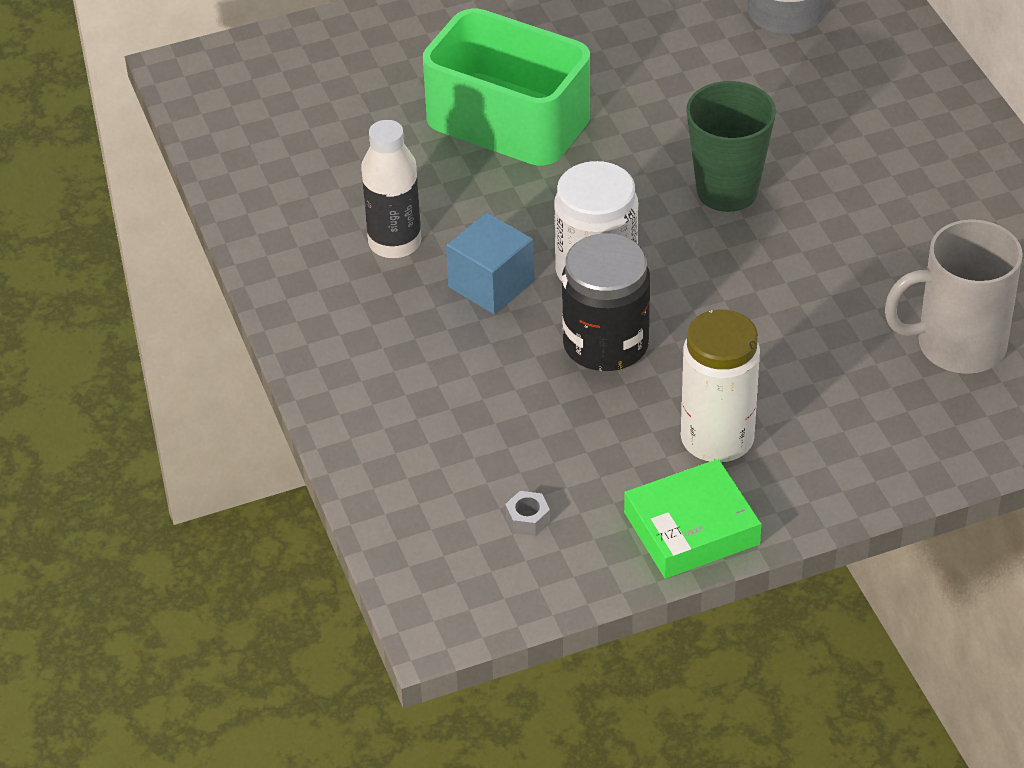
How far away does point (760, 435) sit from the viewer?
7.293 feet

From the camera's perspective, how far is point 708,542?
2.110 m

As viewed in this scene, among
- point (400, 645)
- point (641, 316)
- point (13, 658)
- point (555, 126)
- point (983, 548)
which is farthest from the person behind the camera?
point (13, 658)

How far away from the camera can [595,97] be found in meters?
2.523

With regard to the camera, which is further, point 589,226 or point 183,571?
point 183,571

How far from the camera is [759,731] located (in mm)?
3150

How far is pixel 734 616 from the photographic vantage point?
10.726 feet

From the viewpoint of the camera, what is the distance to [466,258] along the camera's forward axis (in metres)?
2.303

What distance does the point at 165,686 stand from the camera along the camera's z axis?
10.557 feet

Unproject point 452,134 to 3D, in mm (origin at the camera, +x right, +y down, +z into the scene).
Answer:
(-56, -236, 2488)

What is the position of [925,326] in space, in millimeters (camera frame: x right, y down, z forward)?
(356, -50, 2262)

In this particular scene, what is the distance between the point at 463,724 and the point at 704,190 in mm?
995

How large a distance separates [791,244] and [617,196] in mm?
195

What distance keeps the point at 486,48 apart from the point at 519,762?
3.230 ft

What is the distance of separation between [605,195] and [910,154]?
34.6cm

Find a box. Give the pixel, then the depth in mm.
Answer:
[692, 518], 2127 mm

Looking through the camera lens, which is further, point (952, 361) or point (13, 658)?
point (13, 658)

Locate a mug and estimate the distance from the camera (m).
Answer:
[964,296], 2.199 m

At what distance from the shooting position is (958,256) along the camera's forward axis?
226.4 cm
